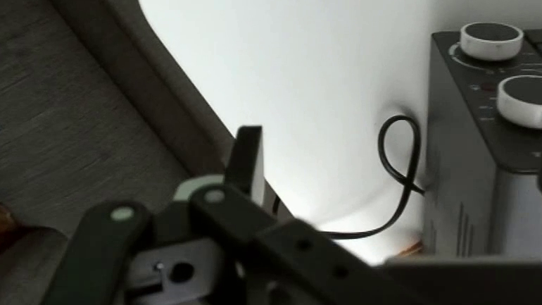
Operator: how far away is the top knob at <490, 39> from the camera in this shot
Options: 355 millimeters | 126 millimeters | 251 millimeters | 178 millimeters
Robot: 355 millimeters
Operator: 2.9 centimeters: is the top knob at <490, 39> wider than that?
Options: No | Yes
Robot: Yes
